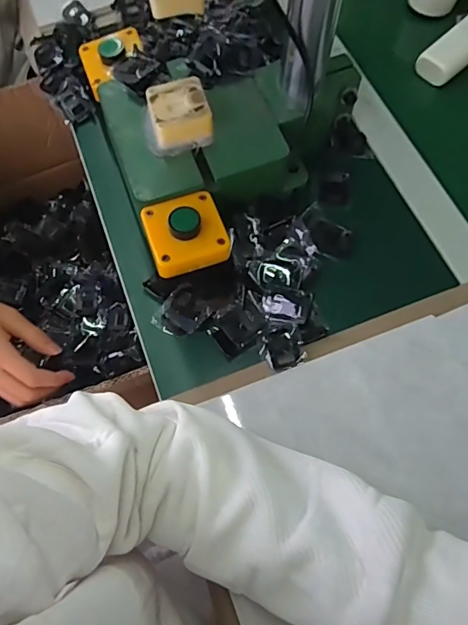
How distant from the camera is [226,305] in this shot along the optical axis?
16.39 inches

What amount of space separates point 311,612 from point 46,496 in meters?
0.173

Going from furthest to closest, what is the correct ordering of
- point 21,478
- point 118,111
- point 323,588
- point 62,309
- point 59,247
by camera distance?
point 59,247 → point 62,309 → point 118,111 → point 323,588 → point 21,478

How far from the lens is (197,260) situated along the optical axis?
39.6 cm

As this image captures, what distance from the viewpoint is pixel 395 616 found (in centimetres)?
24.1

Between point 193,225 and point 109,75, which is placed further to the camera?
point 109,75

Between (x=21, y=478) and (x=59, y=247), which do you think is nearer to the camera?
(x=21, y=478)

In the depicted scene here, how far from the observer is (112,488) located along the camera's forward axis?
0.832 ft

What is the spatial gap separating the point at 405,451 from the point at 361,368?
7.4cm

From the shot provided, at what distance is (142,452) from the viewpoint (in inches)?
11.45

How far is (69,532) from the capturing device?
0.208 m

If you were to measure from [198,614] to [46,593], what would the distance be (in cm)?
26.2

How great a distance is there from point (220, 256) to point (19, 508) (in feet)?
0.880

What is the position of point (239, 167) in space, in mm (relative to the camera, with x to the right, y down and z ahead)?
(3, -134, 427)

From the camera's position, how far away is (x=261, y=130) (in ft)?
1.445

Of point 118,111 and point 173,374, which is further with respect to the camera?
point 118,111

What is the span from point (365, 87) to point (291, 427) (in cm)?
38.4

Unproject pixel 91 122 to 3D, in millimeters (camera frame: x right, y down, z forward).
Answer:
(-170, -221, 521)

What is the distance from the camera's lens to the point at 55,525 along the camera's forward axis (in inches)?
7.93

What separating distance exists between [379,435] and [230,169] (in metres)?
0.270

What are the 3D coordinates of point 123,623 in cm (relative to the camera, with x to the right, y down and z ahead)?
(-6.2, 17.3, 23.0)

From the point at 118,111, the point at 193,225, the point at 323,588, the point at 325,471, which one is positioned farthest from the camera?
the point at 118,111

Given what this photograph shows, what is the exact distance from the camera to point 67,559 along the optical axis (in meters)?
0.206
